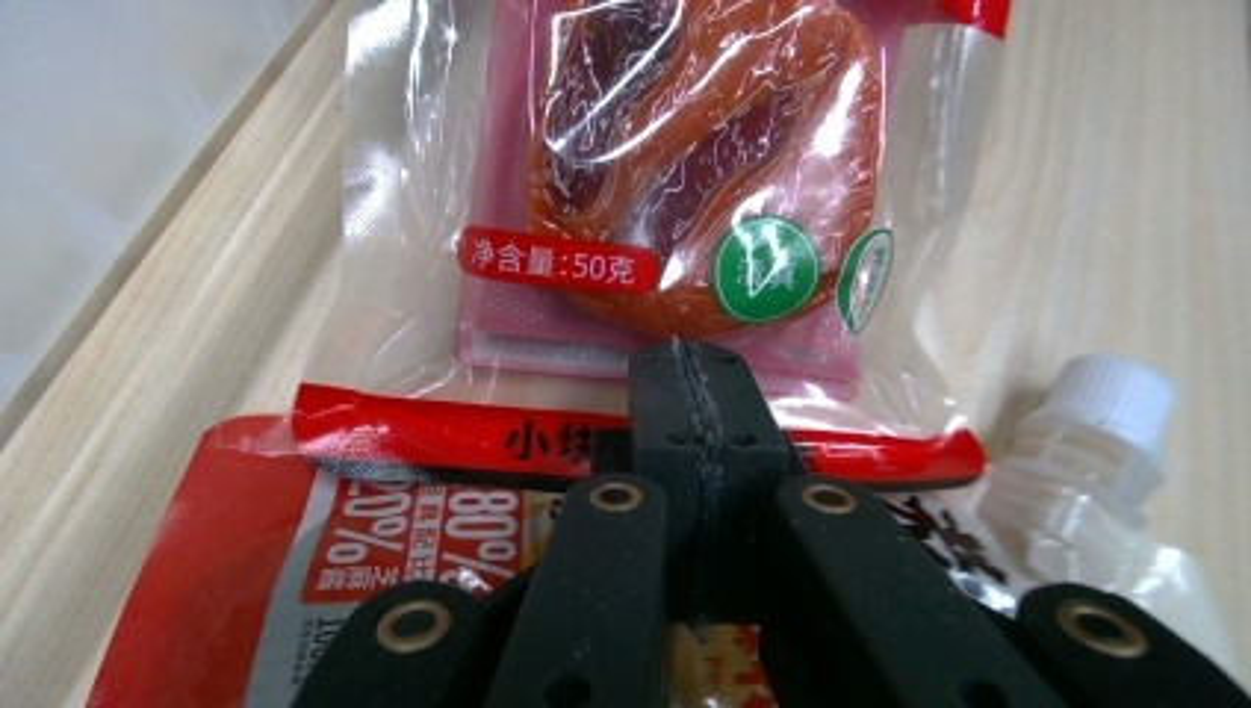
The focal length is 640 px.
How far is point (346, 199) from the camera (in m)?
0.12
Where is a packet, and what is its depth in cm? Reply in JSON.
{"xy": [644, 169], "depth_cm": 8.8}
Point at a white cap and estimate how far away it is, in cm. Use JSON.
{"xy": [1110, 393], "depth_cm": 11.1}
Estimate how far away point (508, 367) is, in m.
0.10
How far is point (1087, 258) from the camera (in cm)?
14.0
